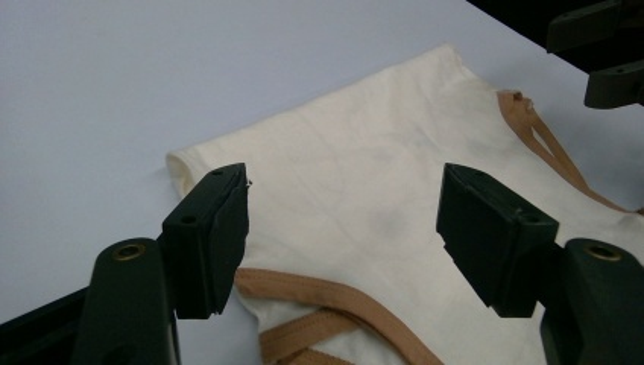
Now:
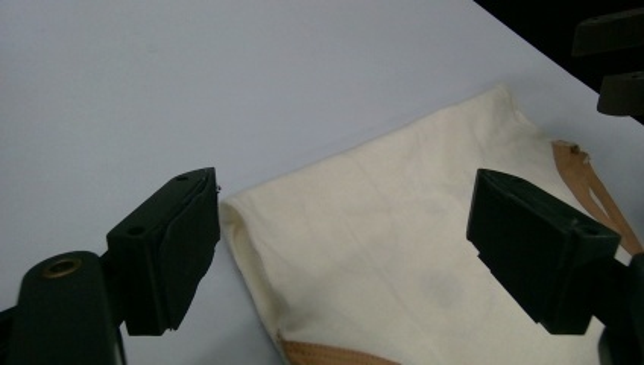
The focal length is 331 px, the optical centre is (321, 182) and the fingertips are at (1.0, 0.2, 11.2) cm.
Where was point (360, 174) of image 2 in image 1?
[306, 127]
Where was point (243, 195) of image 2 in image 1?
[190, 149]
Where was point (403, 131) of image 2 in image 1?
[348, 88]
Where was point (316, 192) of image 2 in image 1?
[263, 144]
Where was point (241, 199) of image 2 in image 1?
[188, 152]
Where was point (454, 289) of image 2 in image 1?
[400, 222]
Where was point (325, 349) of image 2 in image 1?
[270, 273]
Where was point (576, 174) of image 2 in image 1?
[520, 118]
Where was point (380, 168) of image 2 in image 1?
[326, 121]
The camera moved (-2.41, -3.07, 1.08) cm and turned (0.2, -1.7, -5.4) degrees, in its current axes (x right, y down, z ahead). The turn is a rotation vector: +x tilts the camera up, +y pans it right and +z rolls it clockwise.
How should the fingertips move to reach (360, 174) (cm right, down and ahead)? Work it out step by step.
Match in image 1: (306, 127)
Lens distortion: small
Corrected for the turn = (306, 127) rotated by (-0.2, 1.7, 5.4) degrees = (321, 128)
Parallax in y = 128 - 174 = -46 px
Pixels from centre = 128 - 182 = -54 px
Depth = (focal length × move down - pixels from centre × move ahead) / parallax = (331 × (-3.07) - (-54) × 1.08) / (-46) = (-1016.17 - (-58.32)) / (-46) = -957.85 / (-46) = 20.8 cm
Right of the camera = (x - centre x) × depth / focal length = (360 - 321) × 20.8 / 331 = 2.5 cm
Down from the camera = (y - centre y) × depth / focal length = (174 - 182) × 20.8 / 331 = -0.5 cm
From the fingertips = (right, down, depth) - fingertips = (2.5, -0.5, 20.8) - (1.0, 0.2, 11.2) = (1.5, -0.7, 9.6) cm
Between the fingers? no
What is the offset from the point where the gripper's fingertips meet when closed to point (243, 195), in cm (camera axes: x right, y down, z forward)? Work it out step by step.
Match in image 1: (190, 149)
Lens distortion: small
Corrected for the turn = (190, 149) rotated by (-0.2, 1.7, 5.4) degrees = (205, 139)
Parallax in y = 139 - 195 = -56 px
Pixels from centre = 139 - 182 = -43 px
Depth = (focal length × move down - pixels from centre × move ahead) / parallax = (331 × (-3.07) - (-43) × 1.08) / (-56) = (-1016.17 - (-46.44)) / (-56) = -969.73 / (-56) = 17.3 cm
Right of the camera = (x - centre x) × depth / focal length = (243 - 321) × 17.3 / 331 = -4.1 cm
Down from the camera = (y - centre y) × depth / focal length = (195 - 182) × 17.3 / 331 = 0.7 cm
From the fingertips = (right, down, depth) - fingertips = (-4.1, 0.7, 17.3) - (1.0, 0.2, 11.2) = (-5.1, 0.5, 6.1) cm
Between the fingers? no
